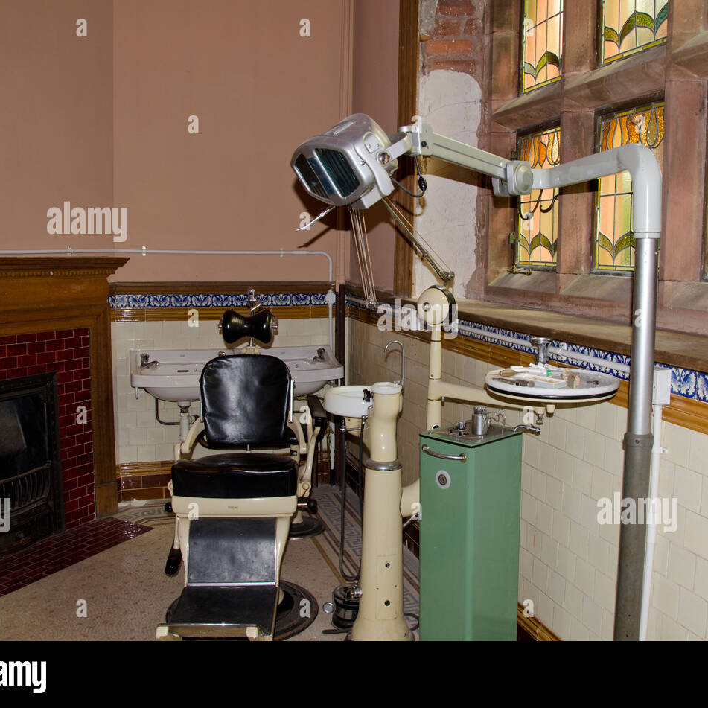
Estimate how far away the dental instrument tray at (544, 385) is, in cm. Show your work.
Edge pixels: (485, 379), (618, 387)
True size ≈ 37.8 cm
Apparent size = √((618 - 485)² + (387 - 379)²) = 133 px
Focal length ≈ 780 px
Distance from the camera = focal length × true size / apparent size = 780 × 37.8 / 133 = 221.7 cm
